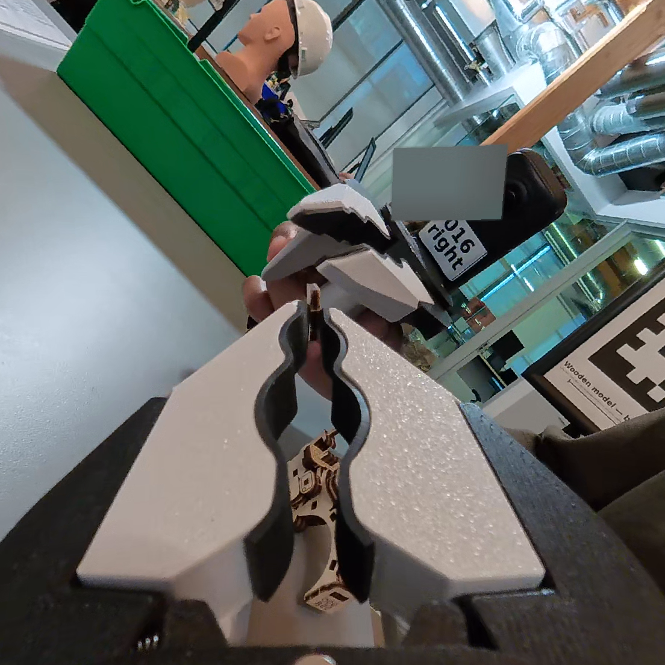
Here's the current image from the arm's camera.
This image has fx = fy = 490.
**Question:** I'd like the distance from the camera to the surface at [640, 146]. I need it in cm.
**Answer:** 347.0

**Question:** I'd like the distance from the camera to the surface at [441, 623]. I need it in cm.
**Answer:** 5.7

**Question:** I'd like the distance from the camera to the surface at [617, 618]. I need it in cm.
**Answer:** 5.9

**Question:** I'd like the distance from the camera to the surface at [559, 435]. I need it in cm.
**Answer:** 47.0

